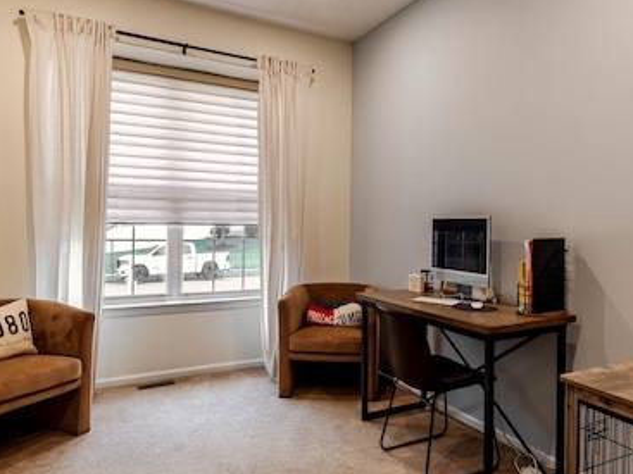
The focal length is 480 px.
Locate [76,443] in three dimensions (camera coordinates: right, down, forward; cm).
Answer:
(-133, 116, 279)

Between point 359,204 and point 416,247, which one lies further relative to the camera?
point 359,204

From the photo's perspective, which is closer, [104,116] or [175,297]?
[104,116]

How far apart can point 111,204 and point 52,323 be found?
3.45 ft

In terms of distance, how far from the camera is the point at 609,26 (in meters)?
2.15

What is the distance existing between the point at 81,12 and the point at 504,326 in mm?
3376

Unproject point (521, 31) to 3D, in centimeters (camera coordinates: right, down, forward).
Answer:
(113, -113, 260)

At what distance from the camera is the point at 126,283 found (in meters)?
3.93

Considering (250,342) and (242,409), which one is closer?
(242,409)

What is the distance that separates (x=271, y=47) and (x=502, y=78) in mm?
2051

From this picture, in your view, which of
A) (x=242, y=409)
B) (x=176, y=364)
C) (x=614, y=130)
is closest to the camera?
(x=614, y=130)

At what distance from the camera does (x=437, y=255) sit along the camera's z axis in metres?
2.99

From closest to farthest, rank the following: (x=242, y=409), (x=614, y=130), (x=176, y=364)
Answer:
(x=614, y=130) < (x=242, y=409) < (x=176, y=364)

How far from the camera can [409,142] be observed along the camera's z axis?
139 inches

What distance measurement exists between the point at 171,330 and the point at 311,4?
2715 millimetres

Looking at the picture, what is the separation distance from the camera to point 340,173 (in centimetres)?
432

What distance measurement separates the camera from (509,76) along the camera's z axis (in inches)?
105

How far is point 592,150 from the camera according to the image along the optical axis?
2211mm

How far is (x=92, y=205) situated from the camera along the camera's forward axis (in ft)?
11.1

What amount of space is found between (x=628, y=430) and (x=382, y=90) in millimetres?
2904

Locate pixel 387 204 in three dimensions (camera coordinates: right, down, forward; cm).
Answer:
(58, -26, 381)

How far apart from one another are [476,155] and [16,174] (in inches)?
116

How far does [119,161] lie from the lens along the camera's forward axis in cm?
377
